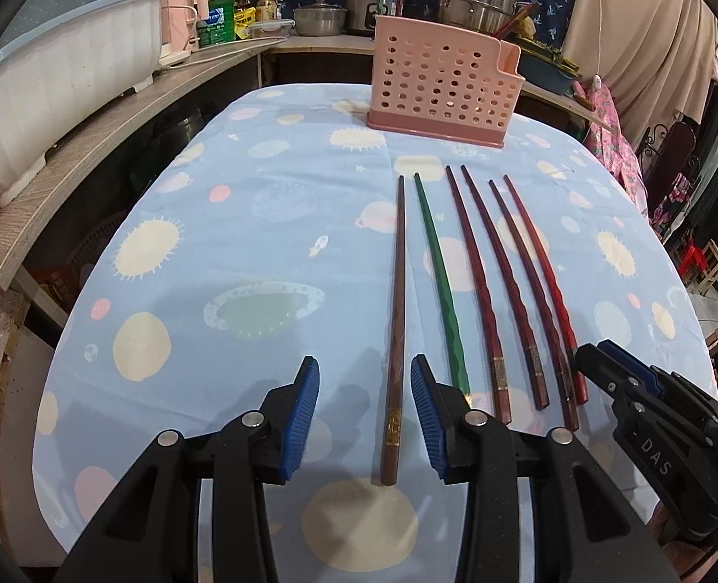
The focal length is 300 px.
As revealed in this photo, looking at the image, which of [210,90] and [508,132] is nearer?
[508,132]

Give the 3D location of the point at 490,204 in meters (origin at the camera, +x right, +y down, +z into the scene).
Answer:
(0.120, -0.079, 0.243)

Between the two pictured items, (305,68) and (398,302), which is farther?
(305,68)

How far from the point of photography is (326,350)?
15.8cm

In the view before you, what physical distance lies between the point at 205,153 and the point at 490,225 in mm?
300

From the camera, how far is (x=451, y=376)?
0.152 meters

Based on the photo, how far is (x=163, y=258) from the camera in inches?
7.32

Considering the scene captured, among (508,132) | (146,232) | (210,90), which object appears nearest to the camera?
(146,232)

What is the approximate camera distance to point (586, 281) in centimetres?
20.0

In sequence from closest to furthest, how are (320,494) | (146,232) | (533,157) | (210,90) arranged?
(320,494) < (146,232) < (533,157) < (210,90)

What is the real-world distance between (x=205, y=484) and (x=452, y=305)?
0.571ft

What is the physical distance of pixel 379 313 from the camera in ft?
0.570

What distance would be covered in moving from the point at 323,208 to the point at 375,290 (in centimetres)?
8.3

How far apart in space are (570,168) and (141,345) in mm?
529

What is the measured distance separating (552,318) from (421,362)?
0.418 ft

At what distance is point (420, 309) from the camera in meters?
0.176

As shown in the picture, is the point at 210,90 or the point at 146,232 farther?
the point at 210,90

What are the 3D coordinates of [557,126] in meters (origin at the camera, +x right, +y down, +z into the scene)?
(0.688, -0.567, 0.731)

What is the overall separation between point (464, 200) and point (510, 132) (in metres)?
0.253

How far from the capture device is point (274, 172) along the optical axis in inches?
9.78

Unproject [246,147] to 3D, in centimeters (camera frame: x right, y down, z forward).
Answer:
(-12.3, -15.5, 27.7)

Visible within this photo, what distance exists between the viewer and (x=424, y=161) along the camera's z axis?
275 mm

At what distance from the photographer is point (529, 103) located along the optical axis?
2.260 ft
